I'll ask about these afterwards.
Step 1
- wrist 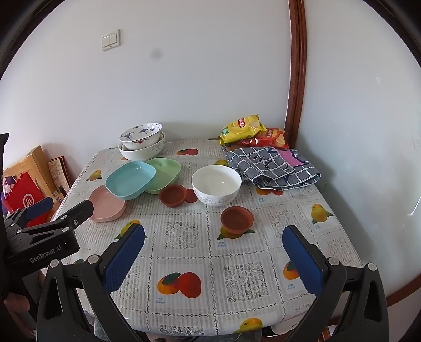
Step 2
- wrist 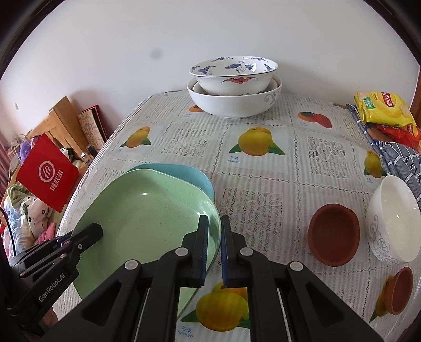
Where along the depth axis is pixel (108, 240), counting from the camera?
142 mm
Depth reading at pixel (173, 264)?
68 mm
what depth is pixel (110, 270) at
126 mm
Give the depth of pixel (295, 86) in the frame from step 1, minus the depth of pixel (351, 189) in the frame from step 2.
403 mm
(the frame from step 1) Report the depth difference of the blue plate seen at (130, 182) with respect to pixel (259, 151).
-94 mm
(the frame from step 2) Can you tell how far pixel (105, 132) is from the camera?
604 mm
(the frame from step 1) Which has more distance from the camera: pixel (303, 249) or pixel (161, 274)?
pixel (161, 274)
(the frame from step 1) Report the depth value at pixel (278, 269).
269 mm
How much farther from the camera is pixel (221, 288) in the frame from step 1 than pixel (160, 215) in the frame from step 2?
92 mm
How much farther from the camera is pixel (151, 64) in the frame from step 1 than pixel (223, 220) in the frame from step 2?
397 mm
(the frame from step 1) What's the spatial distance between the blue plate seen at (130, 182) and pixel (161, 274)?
280 mm
